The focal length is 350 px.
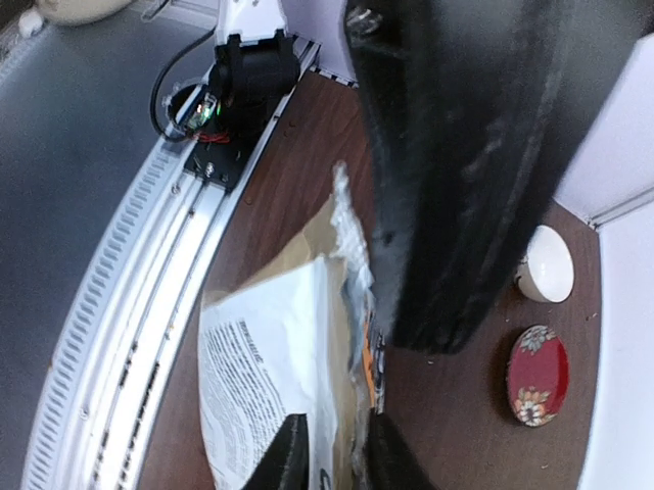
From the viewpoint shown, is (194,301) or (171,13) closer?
(194,301)

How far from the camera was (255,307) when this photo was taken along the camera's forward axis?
13.6 cm

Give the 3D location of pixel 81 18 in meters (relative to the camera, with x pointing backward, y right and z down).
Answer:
(-0.387, -0.419, -0.374)

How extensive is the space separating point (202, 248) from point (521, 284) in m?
0.430

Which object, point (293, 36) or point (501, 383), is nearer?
point (501, 383)

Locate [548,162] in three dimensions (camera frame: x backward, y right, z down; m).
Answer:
(-0.036, 0.027, -0.010)

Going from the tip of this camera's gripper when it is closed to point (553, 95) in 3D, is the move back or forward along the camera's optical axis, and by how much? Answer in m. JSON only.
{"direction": "back", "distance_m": 0.059}

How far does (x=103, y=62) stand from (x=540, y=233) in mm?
719

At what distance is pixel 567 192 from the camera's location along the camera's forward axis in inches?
24.60

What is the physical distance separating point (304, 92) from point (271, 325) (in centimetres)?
43.4

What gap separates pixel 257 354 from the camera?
0.465 ft

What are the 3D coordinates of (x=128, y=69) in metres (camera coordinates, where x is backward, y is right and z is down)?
(-0.405, -0.299, -0.254)

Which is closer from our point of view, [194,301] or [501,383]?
[194,301]

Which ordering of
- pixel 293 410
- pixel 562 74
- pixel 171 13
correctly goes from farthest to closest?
pixel 171 13, pixel 293 410, pixel 562 74

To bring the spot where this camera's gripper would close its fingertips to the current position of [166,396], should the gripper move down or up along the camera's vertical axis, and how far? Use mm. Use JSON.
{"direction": "down", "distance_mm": 105}

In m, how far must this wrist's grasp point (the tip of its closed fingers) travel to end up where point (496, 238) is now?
0.077

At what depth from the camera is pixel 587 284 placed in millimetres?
558

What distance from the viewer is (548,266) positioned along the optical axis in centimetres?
48.0

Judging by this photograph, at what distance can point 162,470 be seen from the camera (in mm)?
279

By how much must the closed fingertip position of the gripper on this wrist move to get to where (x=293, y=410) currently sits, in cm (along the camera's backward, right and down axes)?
(-3.9, -1.8, 1.5)

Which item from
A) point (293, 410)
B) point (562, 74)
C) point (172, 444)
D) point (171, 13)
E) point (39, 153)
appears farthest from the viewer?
point (171, 13)

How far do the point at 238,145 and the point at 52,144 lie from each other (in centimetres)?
26.1

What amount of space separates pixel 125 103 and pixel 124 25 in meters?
0.189

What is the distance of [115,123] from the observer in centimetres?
37.7

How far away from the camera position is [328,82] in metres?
0.505

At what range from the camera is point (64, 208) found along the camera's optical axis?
32.6cm

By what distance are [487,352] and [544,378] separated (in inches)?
5.01
